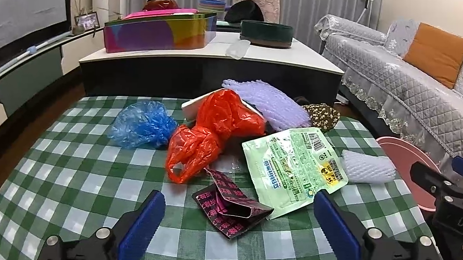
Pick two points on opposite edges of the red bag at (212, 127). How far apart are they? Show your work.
Real span: about 12.0 cm
Edges: (166, 157), (247, 106)
Apparent span = sqrt((247 - 166)^2 + (157 - 106)^2) = 96 px
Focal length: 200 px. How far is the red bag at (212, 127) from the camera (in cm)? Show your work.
Distance from the camera = focal length * real span / apparent span = 200 * 12.0 / 96 = 25.0 cm
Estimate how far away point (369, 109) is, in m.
0.953
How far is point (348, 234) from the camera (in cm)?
7.1
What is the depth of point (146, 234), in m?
0.083
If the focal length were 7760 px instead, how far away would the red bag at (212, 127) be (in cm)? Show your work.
Distance from the camera = focal length * real span / apparent span = 7760 * 12.0 / 96 = 970.0 cm
